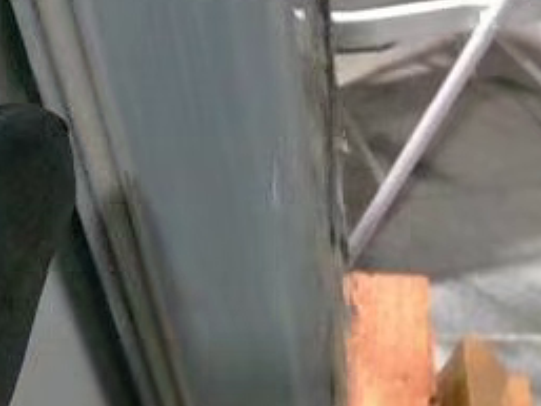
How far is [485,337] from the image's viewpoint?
1096 mm

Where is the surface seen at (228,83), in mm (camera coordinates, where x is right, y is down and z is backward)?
(-6, -17, -120)

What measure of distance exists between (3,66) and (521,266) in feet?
3.713

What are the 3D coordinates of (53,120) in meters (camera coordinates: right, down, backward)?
(-0.027, -0.010, -0.104)

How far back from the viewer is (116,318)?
157 millimetres

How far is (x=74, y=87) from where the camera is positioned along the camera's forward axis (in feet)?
0.379

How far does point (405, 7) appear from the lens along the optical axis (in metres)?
0.922

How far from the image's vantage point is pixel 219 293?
15.2 cm

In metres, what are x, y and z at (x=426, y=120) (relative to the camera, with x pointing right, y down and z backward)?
(0.184, -0.098, -1.007)

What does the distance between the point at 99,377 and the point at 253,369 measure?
0.097ft

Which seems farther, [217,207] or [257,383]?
[257,383]

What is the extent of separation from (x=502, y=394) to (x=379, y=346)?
0.733 ft

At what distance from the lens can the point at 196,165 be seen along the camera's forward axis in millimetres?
132

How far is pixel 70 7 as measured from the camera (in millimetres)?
108

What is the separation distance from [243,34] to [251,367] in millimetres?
75

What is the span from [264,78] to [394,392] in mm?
735

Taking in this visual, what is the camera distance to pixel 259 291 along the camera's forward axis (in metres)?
0.153

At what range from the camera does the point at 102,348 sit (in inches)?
6.42
